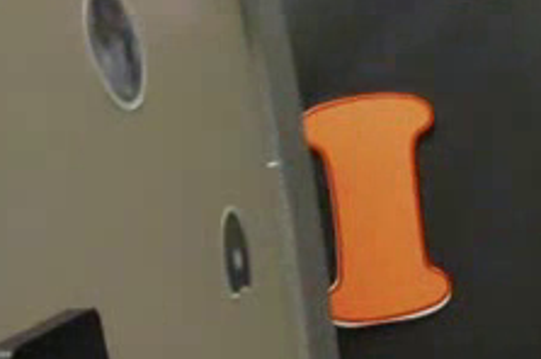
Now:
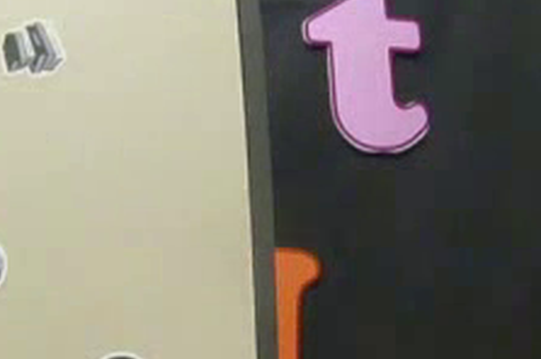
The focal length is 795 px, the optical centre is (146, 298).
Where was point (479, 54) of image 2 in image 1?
out of view
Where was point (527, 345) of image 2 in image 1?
out of view
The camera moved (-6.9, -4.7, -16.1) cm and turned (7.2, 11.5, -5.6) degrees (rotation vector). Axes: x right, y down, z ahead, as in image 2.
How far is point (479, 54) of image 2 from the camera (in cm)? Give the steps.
Match in image 1: out of view, so can't triangulate
Depth by eye ~ 111.1 cm
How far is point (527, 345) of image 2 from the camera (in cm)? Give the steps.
Match in image 1: out of view, so can't triangulate
Depth by eye ~ 111.2 cm
